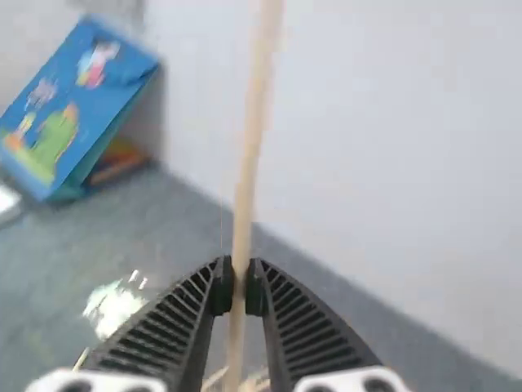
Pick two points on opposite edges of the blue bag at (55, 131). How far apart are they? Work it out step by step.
Actual size ~ 29.8 cm
Opposite edges: (21, 189), (116, 31)
Size in pixels = sqrt((116 - 21)**2 + (189 - 31)**2) = 184 px
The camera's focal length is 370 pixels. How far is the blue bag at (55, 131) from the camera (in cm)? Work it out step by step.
Depth = focal length * actual size / size in pixels = 370 * 29.8 / 184 = 59.9 cm
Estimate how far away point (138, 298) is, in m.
0.455
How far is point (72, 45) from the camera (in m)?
0.628
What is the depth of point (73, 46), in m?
0.628
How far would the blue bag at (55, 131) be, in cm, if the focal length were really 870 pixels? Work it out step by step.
Depth = focal length * actual size / size in pixels = 870 * 29.8 / 184 = 140.9 cm
